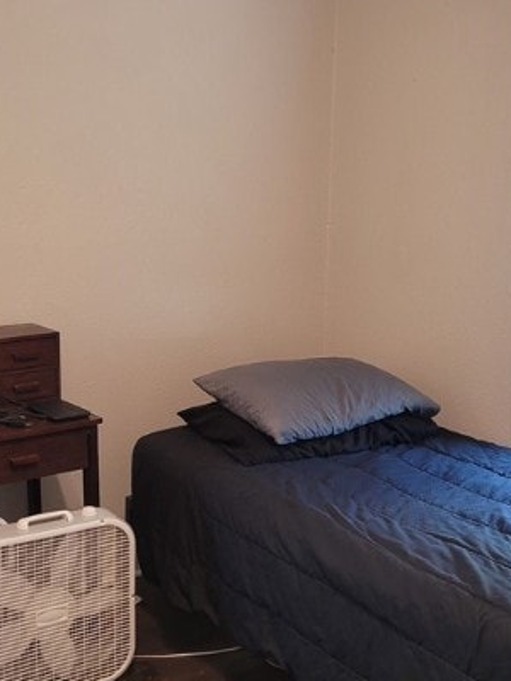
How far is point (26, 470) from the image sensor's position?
104 inches

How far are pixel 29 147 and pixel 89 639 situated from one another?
5.12 feet

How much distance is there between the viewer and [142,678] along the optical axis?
2705mm

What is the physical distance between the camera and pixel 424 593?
6.91 feet

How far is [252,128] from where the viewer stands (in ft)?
11.4

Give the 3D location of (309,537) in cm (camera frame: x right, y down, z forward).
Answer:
(14, 52, 244)

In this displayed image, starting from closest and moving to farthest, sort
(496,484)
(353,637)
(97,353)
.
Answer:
(353,637)
(496,484)
(97,353)

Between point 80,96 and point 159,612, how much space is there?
1.77m

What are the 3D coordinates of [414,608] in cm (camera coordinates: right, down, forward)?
(36, 61, 211)

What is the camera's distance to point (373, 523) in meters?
2.41

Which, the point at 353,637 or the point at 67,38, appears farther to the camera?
the point at 67,38

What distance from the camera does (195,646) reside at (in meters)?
2.91

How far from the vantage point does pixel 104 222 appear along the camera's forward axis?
10.4 ft

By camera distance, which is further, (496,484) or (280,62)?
(280,62)

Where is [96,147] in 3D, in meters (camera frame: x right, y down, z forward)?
(-0.54, -0.66, 3.12)

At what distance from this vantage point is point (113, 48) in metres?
3.11

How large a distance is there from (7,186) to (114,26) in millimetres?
663

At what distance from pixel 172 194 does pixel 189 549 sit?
1.26 metres

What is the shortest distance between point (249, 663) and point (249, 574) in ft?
1.26

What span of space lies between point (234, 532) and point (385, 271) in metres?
1.29

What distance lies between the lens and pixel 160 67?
322 cm

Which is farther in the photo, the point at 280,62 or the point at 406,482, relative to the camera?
the point at 280,62

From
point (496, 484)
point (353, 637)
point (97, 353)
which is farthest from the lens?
point (97, 353)
